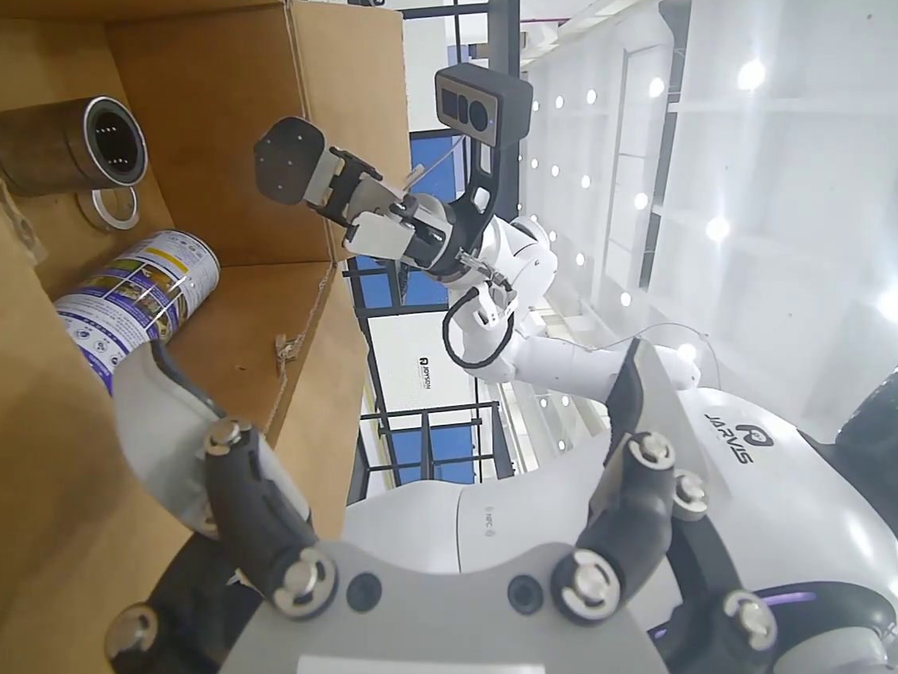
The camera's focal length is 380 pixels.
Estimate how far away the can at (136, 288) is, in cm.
25.2
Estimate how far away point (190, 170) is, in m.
0.34
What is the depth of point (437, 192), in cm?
307.3
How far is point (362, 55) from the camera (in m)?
0.34
